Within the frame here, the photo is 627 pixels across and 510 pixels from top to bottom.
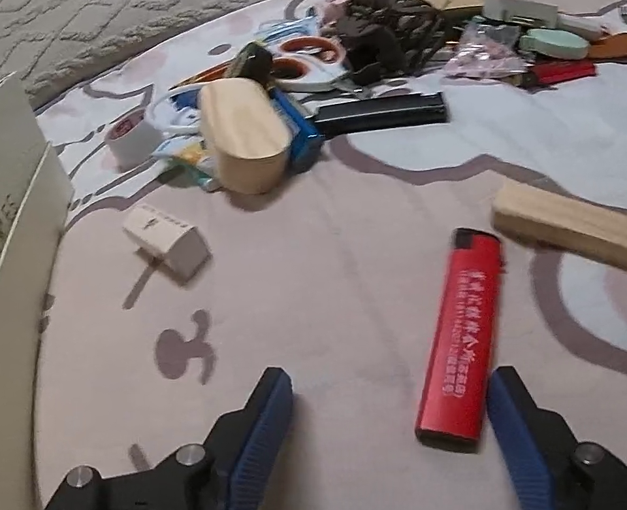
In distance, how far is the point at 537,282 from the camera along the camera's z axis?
129 millimetres

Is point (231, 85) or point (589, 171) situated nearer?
point (589, 171)

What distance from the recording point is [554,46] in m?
0.225

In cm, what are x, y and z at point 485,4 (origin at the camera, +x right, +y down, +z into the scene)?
(12.8, -20.6, 25.8)

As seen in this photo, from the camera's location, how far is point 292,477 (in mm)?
108

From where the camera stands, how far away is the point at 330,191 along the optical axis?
19.2 cm

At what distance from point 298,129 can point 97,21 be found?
0.551m

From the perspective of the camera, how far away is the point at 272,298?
159 millimetres

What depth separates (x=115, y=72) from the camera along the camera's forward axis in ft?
1.342

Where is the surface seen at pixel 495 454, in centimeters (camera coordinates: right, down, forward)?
(5.0, 5.7, 9.5)

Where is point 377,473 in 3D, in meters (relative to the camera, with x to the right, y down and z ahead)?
(0.016, 0.062, 0.102)

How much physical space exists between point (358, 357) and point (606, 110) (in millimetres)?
218

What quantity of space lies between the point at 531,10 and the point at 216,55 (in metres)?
0.298

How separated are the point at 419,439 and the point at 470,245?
0.227 ft

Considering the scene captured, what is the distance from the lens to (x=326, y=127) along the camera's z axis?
0.226 metres

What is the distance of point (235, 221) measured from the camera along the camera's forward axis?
19.9 cm

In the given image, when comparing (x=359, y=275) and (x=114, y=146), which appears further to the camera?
(x=114, y=146)

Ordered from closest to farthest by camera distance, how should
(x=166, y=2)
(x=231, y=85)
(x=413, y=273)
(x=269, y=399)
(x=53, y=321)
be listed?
(x=269, y=399) < (x=413, y=273) < (x=53, y=321) < (x=231, y=85) < (x=166, y=2)

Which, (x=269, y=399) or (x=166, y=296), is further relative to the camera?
(x=166, y=296)

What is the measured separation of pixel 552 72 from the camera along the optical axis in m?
0.220

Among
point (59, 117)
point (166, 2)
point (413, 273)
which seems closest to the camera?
point (413, 273)

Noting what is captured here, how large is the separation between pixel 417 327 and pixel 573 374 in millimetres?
55

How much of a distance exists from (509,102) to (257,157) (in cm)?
15.3
